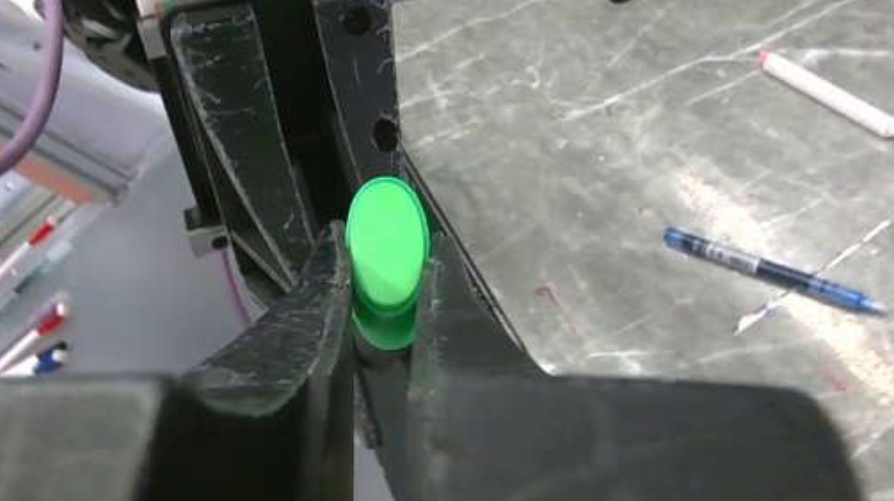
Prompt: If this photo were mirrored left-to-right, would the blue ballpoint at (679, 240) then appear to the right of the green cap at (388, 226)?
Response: No.

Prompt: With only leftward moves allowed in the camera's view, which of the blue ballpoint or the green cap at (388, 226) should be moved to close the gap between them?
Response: The blue ballpoint.

